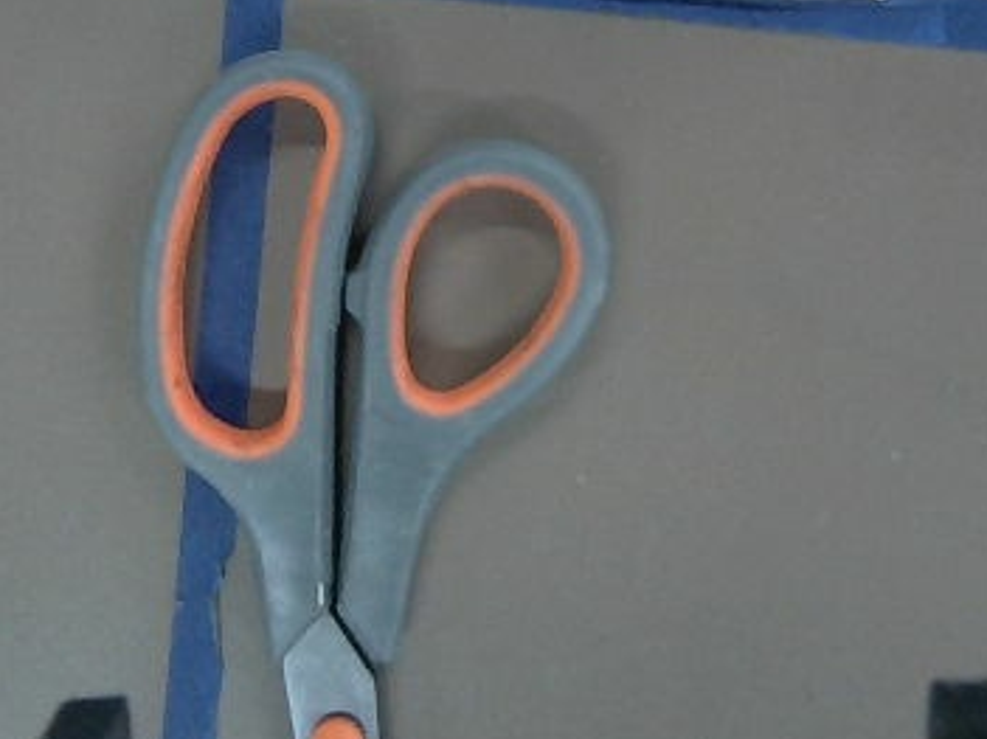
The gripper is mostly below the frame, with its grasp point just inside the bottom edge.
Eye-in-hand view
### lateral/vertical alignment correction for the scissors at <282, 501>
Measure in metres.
left by 0.036 m and up by 0.008 m

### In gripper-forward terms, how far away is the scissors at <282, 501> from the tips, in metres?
0.062 m

